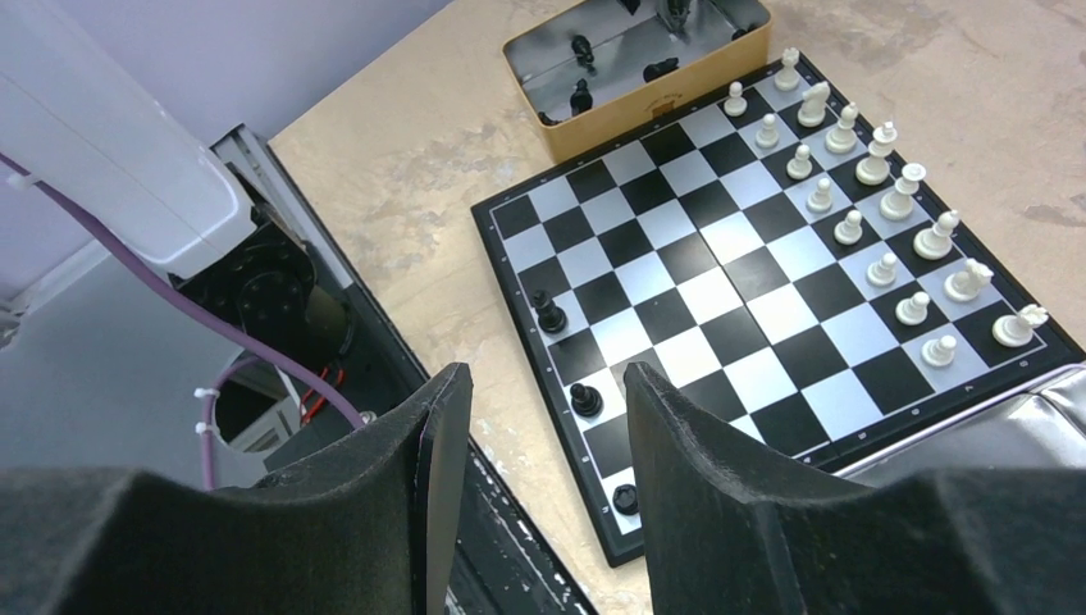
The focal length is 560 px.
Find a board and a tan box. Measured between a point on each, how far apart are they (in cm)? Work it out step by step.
Board: at (707, 285), depth ≈ 36.3 cm
Tan box: at (737, 58), depth ≈ 41.3 cm
Offset across the image ≈ 17.6 cm
Depth offset = 41.3 - 36.3 = 5.0 cm
Total distance = sqrt(offset across the image^2 + depth offset^2) = sqrt(17.6^2 + 5.0^2) = 18.3 cm
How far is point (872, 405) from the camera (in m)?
0.310
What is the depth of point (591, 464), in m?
0.336
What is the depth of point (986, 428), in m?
0.300
